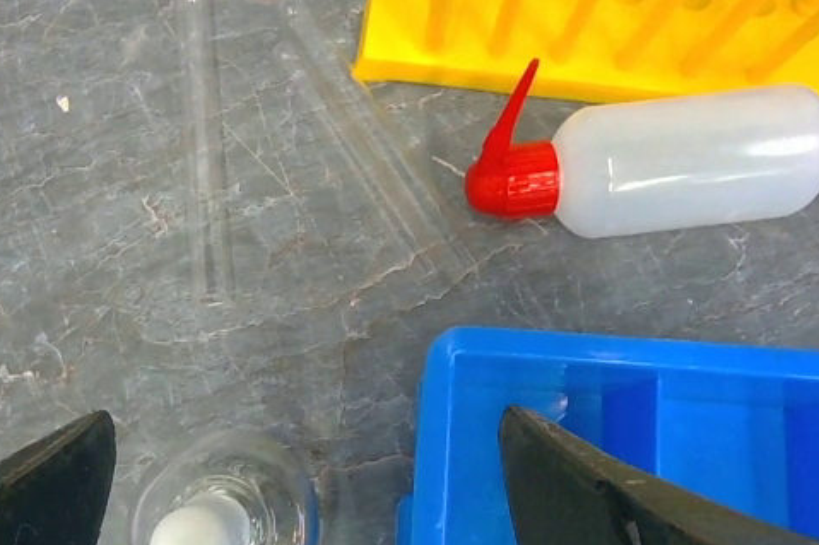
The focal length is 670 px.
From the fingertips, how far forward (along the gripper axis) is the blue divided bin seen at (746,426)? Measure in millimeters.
84 mm

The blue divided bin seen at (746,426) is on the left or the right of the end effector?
Right

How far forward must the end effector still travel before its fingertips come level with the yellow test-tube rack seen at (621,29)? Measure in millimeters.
257 mm

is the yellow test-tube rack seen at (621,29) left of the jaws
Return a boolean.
False

